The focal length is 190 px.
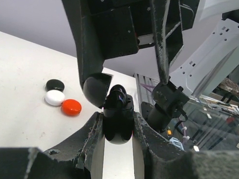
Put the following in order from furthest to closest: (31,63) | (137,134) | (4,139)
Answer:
1. (31,63)
2. (4,139)
3. (137,134)

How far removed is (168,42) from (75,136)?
0.13 meters

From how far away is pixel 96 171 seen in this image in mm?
94

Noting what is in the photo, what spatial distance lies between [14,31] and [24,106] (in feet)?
1.42

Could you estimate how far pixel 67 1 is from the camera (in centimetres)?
16.8

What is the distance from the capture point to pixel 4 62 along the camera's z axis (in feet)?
1.78

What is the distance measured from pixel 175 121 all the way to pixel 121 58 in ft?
1.10

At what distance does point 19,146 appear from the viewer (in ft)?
1.16

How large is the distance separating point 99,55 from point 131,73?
63.4 cm

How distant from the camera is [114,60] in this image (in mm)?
793

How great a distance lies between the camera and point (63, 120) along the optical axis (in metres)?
0.45

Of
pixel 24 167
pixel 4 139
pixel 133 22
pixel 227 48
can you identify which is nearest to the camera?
pixel 24 167

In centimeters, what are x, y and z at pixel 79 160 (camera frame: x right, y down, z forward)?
(-1.3, 2.3, 6.0)

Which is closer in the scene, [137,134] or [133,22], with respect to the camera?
[137,134]

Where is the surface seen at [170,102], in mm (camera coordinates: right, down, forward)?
(125, 30, 467)

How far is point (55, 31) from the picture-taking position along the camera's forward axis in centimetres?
72.8

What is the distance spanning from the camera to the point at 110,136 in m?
0.13

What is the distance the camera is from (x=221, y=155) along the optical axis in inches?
1.30

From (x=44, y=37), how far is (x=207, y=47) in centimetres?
58.6

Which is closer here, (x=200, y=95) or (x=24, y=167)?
(x=24, y=167)

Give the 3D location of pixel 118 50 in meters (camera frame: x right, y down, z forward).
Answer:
(-0.001, -0.043, 0.206)

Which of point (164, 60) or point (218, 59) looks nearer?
point (164, 60)
